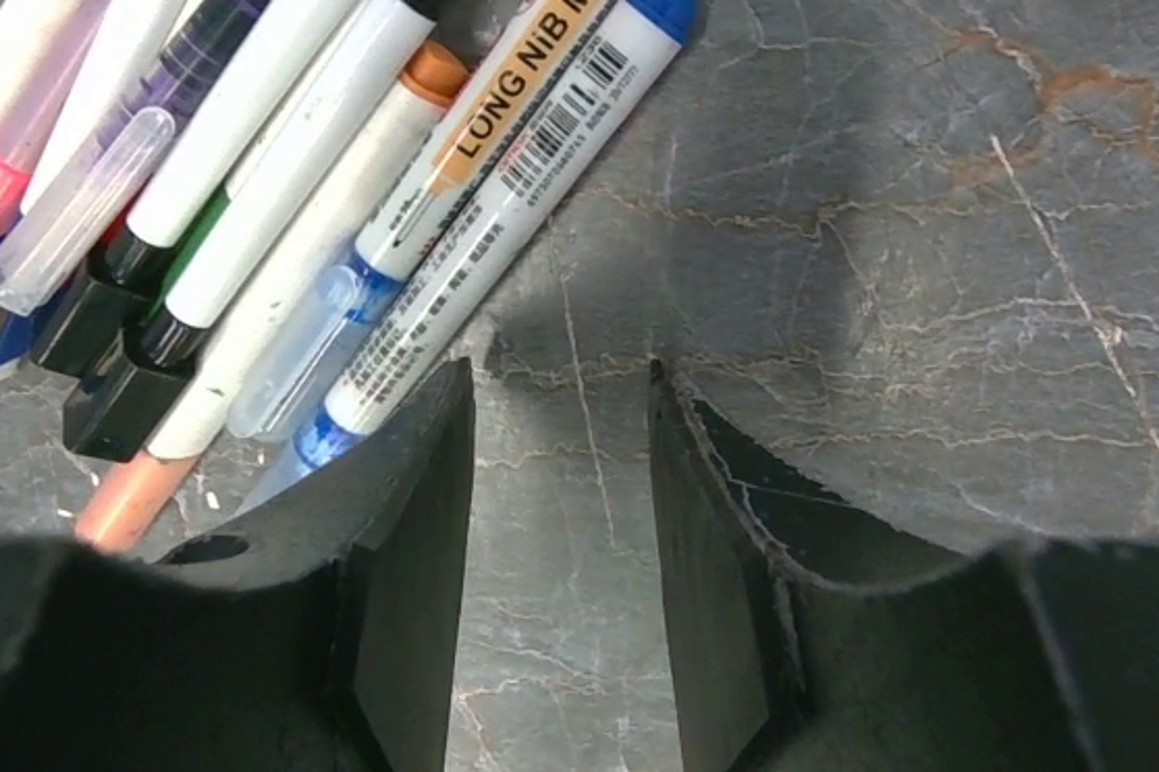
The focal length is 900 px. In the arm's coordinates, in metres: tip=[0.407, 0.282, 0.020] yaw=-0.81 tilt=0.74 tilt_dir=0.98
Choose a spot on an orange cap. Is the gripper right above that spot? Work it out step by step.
Orange cap: pixel (430, 75)
Spot straight below the gripper: (571, 364)
Offset right in the picture ≈ -0.020 m
Offset up in the picture ≈ 0.049 m
Picture right, in the arm's axes = (cos(yaw), sin(yaw)) = (cos(-0.81), sin(-0.81)) = (0.689, -0.724)
Picture up, in the arm's axes = (-sin(yaw), cos(yaw)) = (0.724, 0.689)
Move = offset right × picture right + offset up × picture up = -0.020 × (0.689, -0.724) + 0.049 × (0.724, 0.689) = (0.022, 0.048) m
New position = tip + move = (0.407, 0.282) + (0.022, 0.048) = (0.429, 0.330) m
Distance to move = √(0.022² + 0.048²) = 0.053 m
Lined up (within 0.02 m)? 0.053 ≥ 0.02, so no
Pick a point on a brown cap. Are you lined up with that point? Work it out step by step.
Brown cap: pixel (131, 497)
Spot straight below the gripper: (571, 364)
Offset right in the picture ≈ -0.086 m
Offset up in the picture ≈ -0.030 m
Picture right, in the arm's axes = (cos(yaw), sin(yaw)) = (cos(-0.81), sin(-0.81)) = (0.689, -0.724)
Picture up, in the arm's axes = (-sin(yaw), cos(yaw)) = (0.724, 0.689)
Move = offset right × picture right + offset up × picture up = -0.086 × (0.689, -0.724) + (-0.030) × (0.724, 0.689) = (-0.081, 0.042) m
New position = tip + move = (0.407, 0.282) + (-0.081, 0.042) = (0.326, 0.324) m
Distance to move = √((-0.081)² + 0.042²) = 0.091 m
Lined up (within 0.02 m)? 0.091 ≥ 0.02, so no
